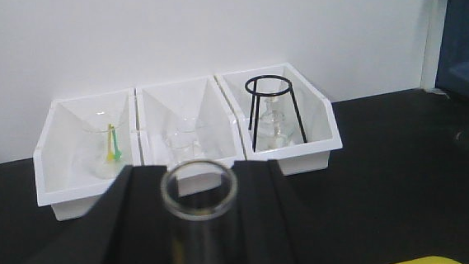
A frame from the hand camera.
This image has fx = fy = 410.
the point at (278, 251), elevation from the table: 373mm
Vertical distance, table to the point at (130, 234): 373mm
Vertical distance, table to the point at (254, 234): 373mm
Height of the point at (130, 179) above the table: 373mm
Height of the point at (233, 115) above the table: 112mm
